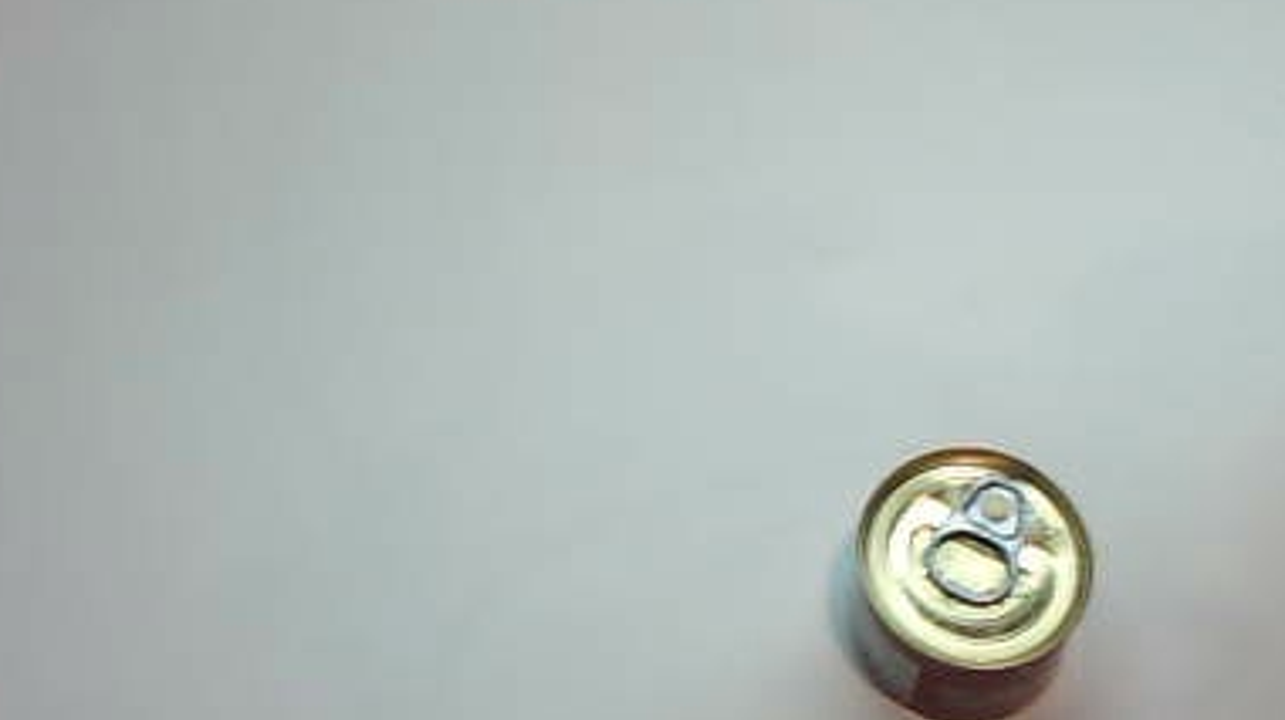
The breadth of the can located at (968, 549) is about 5 centimeters.
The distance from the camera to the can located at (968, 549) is 33 centimeters.
